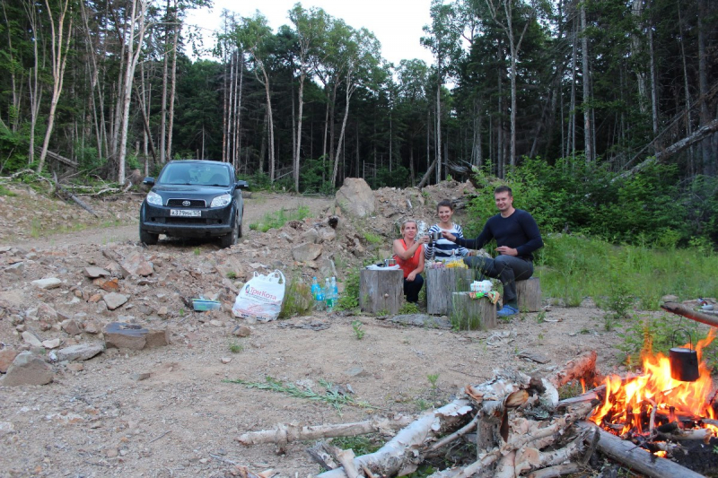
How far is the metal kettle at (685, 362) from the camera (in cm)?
267.6
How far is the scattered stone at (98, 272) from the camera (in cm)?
598.8
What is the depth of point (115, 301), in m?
5.635
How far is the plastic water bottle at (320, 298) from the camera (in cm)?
648.8
